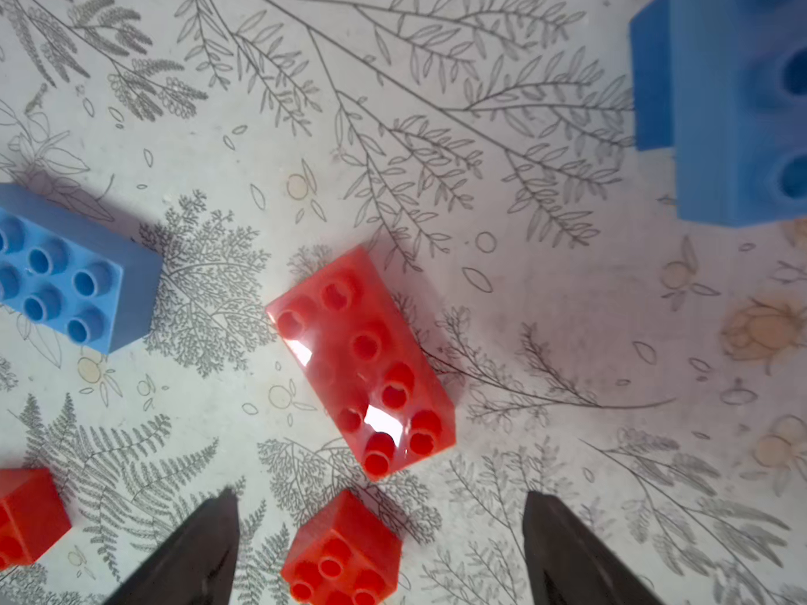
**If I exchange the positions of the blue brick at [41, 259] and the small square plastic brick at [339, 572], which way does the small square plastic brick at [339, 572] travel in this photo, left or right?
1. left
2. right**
1

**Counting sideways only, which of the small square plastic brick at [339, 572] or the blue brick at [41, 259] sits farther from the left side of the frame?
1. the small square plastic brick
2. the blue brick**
1

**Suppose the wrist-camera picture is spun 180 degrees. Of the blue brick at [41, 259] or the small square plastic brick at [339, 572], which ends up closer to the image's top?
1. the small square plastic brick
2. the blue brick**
1

